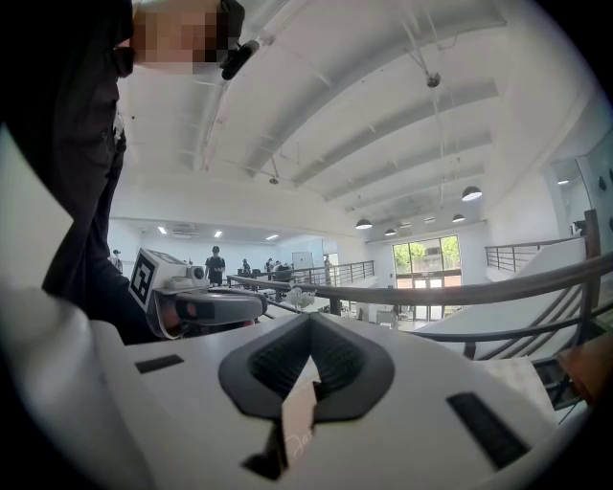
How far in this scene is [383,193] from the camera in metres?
5.014

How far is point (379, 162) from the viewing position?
136.62 inches

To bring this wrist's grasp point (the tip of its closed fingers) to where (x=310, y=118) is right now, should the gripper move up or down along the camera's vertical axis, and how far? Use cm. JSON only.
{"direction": "up", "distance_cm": 211.6}

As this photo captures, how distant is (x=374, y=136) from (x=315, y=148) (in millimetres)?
1357

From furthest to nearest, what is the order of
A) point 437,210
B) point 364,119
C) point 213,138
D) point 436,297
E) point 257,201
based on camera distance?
point 437,210
point 257,201
point 364,119
point 213,138
point 436,297

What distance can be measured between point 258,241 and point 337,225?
11.395 ft

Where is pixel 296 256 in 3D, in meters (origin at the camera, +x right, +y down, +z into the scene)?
(-0.539, 0.576, 5.894)

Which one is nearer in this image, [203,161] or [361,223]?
[203,161]

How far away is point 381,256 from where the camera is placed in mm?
7090

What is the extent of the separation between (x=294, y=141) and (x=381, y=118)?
1.863m

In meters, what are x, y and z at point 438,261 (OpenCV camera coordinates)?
(6.177, 0.903, 5.565)

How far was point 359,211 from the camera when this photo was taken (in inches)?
241.02

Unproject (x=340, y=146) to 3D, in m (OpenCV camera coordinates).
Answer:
(0.732, -2.281, 3.018)

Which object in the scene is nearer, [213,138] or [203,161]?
[213,138]

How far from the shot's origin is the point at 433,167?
319.9 centimetres

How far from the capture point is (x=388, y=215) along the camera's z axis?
638.0 centimetres

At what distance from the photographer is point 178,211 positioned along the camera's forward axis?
92.99 inches

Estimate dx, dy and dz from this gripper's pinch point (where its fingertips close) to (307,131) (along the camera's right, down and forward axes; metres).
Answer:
(-0.026, -2.321, 2.405)

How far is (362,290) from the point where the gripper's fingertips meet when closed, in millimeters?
755

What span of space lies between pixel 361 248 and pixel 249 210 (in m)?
5.438

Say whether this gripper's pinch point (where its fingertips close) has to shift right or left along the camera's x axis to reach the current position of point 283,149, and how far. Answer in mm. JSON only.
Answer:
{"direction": "left", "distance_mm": 574}

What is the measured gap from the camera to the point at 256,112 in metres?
1.862

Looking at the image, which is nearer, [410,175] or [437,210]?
[410,175]

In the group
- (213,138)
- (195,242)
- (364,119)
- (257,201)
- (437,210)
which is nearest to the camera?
(213,138)

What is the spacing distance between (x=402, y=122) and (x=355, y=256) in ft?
17.806

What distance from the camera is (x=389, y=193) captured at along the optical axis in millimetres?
4903

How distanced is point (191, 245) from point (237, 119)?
580.2cm
